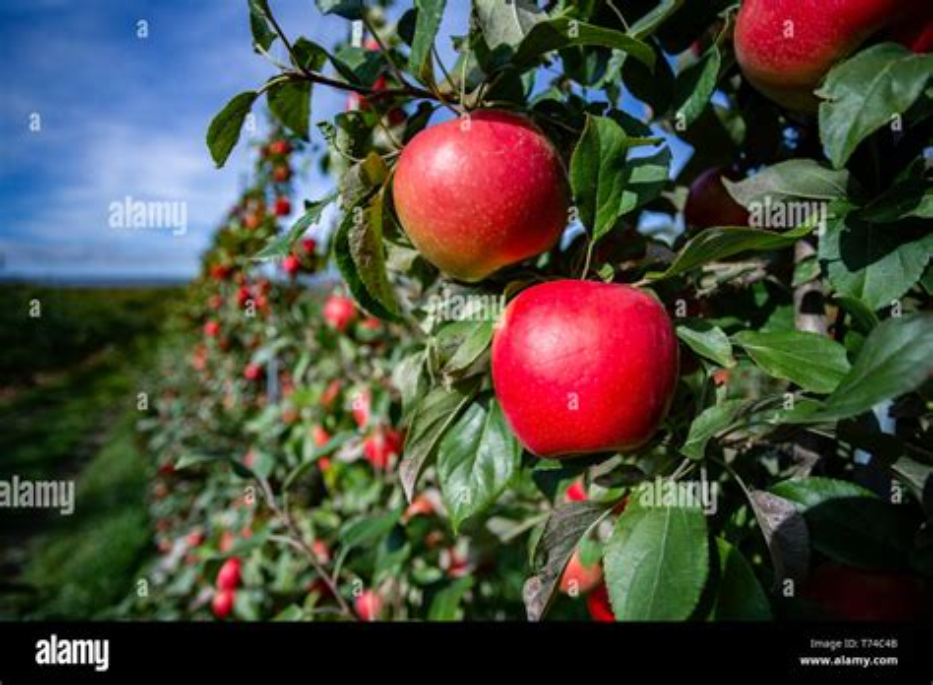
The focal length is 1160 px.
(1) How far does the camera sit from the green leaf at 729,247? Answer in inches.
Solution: 19.4 in
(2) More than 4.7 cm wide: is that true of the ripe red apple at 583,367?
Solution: Yes
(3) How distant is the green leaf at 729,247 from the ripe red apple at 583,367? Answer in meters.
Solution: 0.081 m
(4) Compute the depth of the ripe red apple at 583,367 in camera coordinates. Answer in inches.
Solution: 19.2 in
